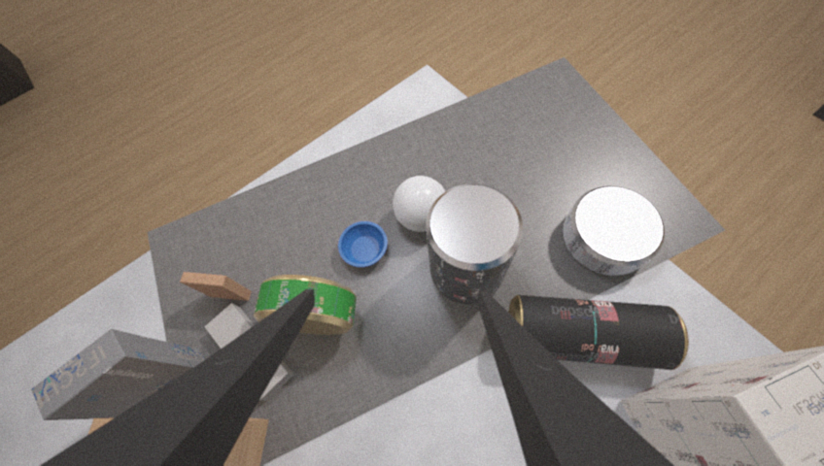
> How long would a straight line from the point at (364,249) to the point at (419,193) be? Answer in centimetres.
8.9 centimeters
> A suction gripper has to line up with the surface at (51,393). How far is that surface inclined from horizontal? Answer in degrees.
0 degrees
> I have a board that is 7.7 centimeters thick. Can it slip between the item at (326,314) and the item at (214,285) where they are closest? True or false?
false
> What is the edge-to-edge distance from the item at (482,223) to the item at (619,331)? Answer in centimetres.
1.6 centimeters
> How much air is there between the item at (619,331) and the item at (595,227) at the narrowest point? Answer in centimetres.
3.4 centimeters
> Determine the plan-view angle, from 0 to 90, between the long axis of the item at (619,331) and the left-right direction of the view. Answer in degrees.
6 degrees
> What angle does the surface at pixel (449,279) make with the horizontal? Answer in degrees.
90 degrees
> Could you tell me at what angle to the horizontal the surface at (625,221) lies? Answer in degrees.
0 degrees
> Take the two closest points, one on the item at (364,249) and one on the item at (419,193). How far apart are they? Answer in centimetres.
1.9 centimeters
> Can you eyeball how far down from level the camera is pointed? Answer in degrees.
65 degrees
